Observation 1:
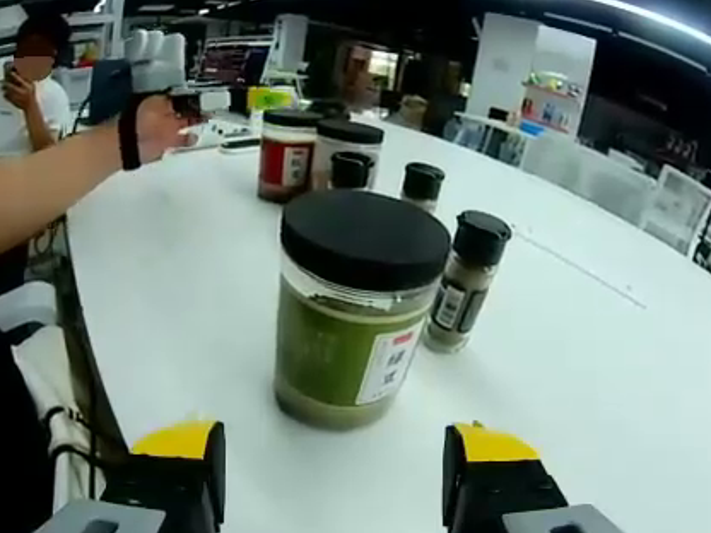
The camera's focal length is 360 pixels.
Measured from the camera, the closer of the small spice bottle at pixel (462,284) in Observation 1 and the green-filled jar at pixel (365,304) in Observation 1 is the green-filled jar.
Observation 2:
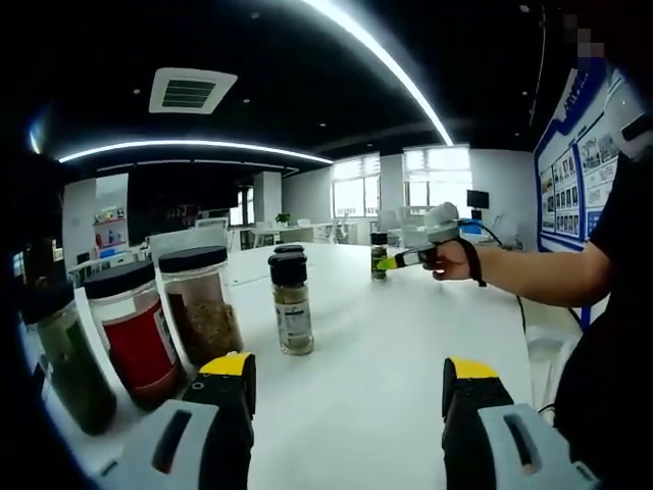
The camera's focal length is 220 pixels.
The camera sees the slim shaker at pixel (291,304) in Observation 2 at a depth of 8.0in.
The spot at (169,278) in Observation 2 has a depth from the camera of 6.1in.
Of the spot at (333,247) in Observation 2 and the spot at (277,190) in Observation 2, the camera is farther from the spot at (277,190) in Observation 2.
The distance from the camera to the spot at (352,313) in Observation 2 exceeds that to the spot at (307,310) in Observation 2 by 4.0in.
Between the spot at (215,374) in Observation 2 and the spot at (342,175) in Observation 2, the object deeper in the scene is the spot at (342,175) in Observation 2.
